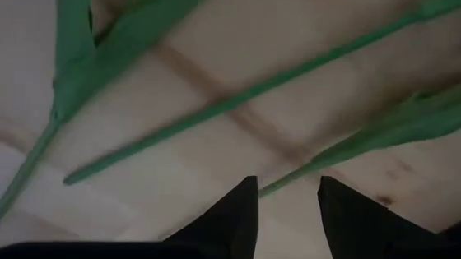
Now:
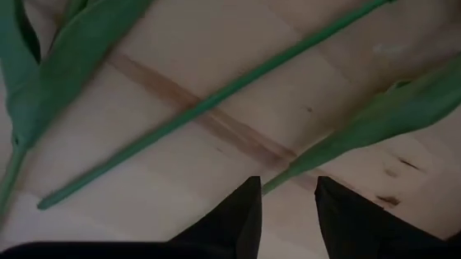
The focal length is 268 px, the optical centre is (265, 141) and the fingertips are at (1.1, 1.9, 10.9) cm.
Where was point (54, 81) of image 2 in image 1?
[106, 62]
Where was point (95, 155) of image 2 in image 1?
[125, 136]
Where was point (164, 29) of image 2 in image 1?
[210, 26]
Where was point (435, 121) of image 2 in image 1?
[448, 132]
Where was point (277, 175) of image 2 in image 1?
[292, 171]
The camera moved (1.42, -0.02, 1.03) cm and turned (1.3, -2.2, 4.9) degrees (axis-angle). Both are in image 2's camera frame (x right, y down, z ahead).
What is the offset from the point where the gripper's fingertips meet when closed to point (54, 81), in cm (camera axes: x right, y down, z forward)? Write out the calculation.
In image 1: (106, 62)
Lens distortion: small
Corrected for the turn = (106, 62) rotated by (-1.3, 2.2, -4.9) degrees = (115, 83)
Disparity in x = 115 - 54 = 61 px
Pixels from centre = 115 - 265 = -150 px
Depth = (focal length * move right - pixels from centre * move ahead) / disparity = (268 * 1.42 - (-150) * 1.03) / 61 = (380.56 - (-154.5)) / 61 = 535.06 / 61 = 8.8 cm
Right of the camera = (x - centre x) * depth / focal length = (54 - 265) * 8.8 / 268 = -6.9 cm
Down from the camera = (y - centre y) * depth / focal length = (81 - 141) * 8.8 / 268 = -2.0 cm
Offset = (right, down, depth) - fingertips = (-6.9, -2.0, 8.8) - (1.1, 1.9, 10.9) = (-8.0, -3.9, -2.1) cm
Between the fingers? no
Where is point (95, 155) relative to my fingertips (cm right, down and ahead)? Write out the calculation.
In image 1: (125, 136)
Lens distortion: small
Corrected for the turn = (125, 136) rotated by (-1.3, 2.2, -4.9) degrees = (138, 153)
Disparity in x = 138 - 95 = 43 px
Pixels from centre = 138 - 265 = -127 px
Depth = (focal length * move right - pixels from centre * move ahead) / disparity = (268 * 1.42 - (-127) * 1.03) / 43 = (380.56 - (-130.81)) / 43 = 511.37 / 43 = 11.9 cm
Right of the camera: about -7.7 cm
Down from the camera: about 0.7 cm
Offset = (right, down, depth) - fingertips = (-7.7, 0.7, 11.9) - (1.1, 1.9, 10.9) = (-8.8, -1.2, 1.0) cm
Between the fingers? no
